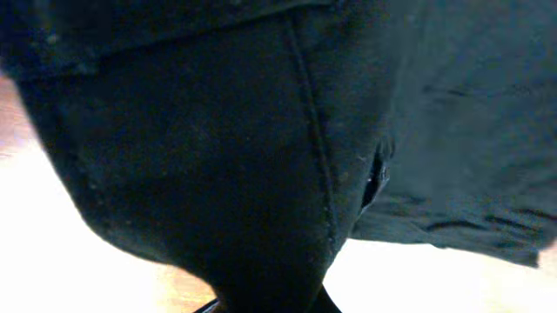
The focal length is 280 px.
<question>What is the depth value of point 24,239? Tell me briefly.</question>
<answer>The camera is separated from point 24,239 by 30.3 cm.</answer>
<question>What is the depth value of point 459,291? Tell me briefly.</question>
<answer>The camera is separated from point 459,291 by 39.4 cm.</answer>
<question>What is the depth value of point 13,214? Tell me briefly.</question>
<answer>The camera is separated from point 13,214 by 28.8 cm.</answer>
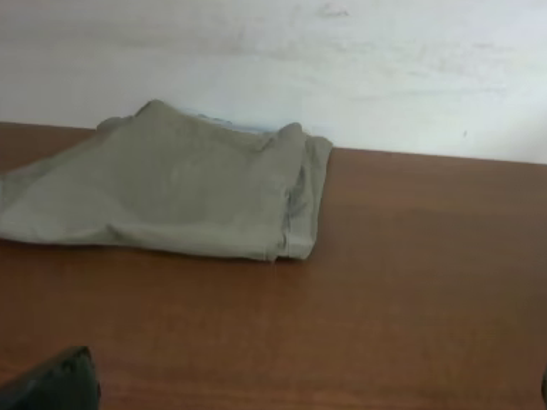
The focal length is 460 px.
<question>What is the depth value of the folded khaki-beige garment seen at 165,181? Tell me briefly.</question>
<answer>The camera is separated from the folded khaki-beige garment seen at 165,181 by 49.0 cm.</answer>
<question>What is the depth value of the white wall seen at 439,46? Tell me briefly.</question>
<answer>The camera is separated from the white wall seen at 439,46 by 54.3 cm.</answer>
<question>What is the depth value of point 275,182? Tell me briefly.</question>
<answer>The camera is separated from point 275,182 by 46.5 cm.</answer>
